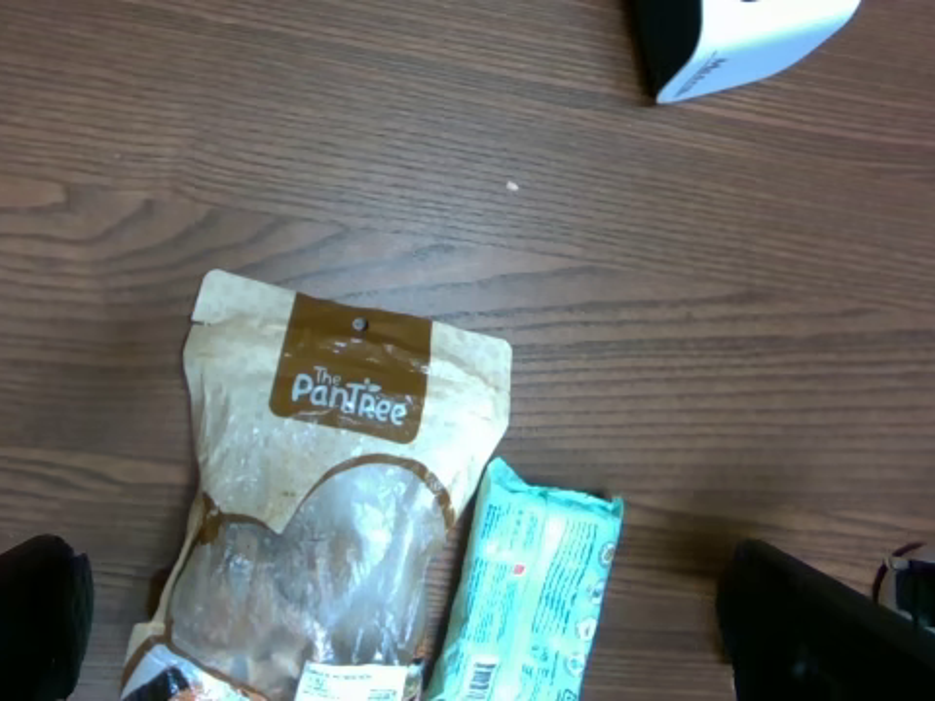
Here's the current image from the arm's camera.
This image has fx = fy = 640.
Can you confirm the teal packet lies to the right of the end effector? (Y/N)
Y.
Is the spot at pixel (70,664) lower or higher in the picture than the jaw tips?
Lower.
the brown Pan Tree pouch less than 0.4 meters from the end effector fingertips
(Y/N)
Y.
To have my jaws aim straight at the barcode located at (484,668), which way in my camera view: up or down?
Down.
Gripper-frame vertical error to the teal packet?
Down by 0.177 meters.
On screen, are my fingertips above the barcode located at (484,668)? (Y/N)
Y.
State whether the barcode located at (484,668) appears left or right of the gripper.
Right.
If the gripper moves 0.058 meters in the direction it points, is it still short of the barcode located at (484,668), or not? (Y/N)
Y.
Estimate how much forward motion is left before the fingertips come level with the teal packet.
0.151 meters.
